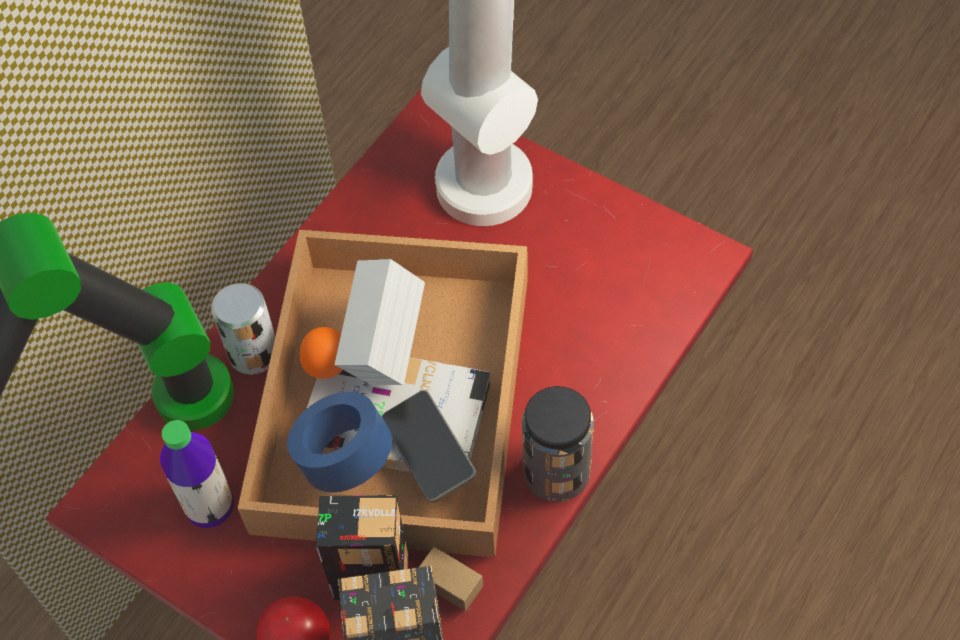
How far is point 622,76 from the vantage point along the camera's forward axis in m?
3.23

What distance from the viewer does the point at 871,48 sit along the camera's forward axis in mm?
3244

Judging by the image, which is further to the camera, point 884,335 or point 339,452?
point 884,335

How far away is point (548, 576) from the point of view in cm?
261.3

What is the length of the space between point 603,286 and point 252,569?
58.7 cm

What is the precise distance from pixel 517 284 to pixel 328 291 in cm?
26.6

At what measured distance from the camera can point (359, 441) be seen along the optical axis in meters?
1.68

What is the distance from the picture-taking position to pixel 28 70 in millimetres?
1718

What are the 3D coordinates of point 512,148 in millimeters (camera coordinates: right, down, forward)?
(45, -238, 2009)

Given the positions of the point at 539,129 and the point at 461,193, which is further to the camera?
the point at 539,129

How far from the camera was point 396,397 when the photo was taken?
181.1 cm

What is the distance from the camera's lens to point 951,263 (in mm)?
2934

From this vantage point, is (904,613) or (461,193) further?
(904,613)

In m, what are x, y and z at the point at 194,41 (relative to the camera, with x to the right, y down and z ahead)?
(-0.390, -0.380, 1.978)

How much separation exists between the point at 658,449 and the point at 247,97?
106.5 cm

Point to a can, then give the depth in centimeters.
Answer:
(244, 327), 177.4 centimeters

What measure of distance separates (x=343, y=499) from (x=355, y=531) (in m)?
0.04

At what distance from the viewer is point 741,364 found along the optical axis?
9.281ft
